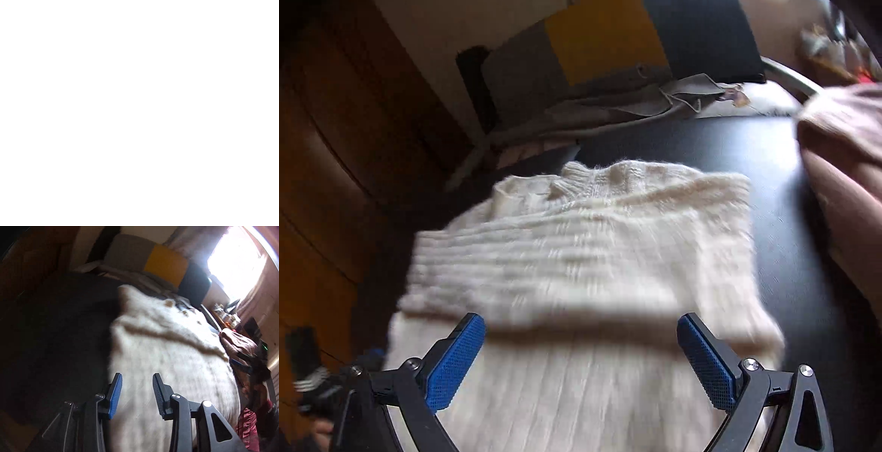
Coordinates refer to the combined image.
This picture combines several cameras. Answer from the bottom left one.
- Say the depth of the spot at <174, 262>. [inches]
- around 28.6 in
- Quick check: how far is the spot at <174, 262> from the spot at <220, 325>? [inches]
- around 37.8 in
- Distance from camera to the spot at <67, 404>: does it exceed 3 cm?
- yes
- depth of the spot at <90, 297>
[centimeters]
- around 25.6 cm
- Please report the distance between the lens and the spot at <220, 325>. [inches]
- around 41.9 in
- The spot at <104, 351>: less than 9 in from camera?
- yes
